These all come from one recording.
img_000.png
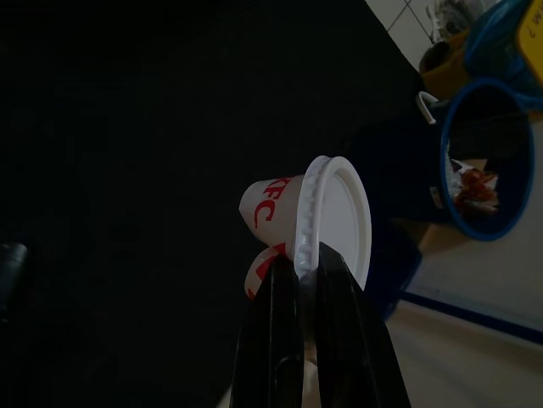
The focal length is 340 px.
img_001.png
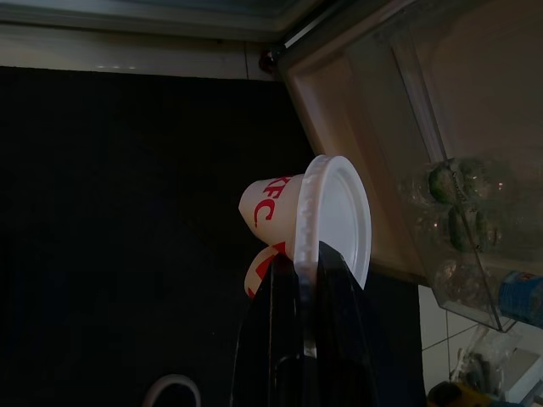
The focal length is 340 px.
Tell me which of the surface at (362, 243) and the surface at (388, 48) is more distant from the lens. the surface at (388, 48)
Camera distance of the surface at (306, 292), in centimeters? 8.8cm
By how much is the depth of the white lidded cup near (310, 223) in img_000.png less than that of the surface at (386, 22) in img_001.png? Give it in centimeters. 30.1cm
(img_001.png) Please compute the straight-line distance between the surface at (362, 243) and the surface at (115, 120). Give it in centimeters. 46.8cm
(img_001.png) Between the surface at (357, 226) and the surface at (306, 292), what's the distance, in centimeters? 6.6cm
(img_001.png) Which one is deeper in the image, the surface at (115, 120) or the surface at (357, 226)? the surface at (115, 120)
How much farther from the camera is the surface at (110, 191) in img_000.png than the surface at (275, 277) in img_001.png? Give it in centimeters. 36.8cm
